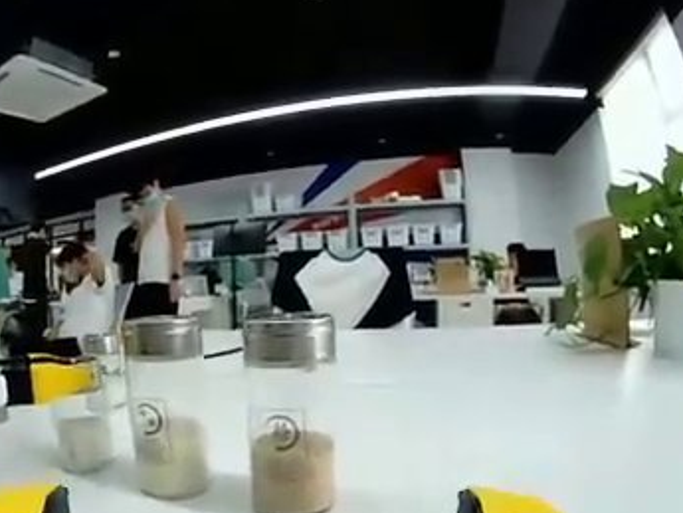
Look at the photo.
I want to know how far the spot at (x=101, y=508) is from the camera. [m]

0.20 m.

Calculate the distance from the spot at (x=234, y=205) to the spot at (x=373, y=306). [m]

4.08 m.

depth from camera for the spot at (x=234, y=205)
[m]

5.10 m.

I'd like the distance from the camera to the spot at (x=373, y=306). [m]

1.36 m.

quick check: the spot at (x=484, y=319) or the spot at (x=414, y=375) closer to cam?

The spot at (x=414, y=375).

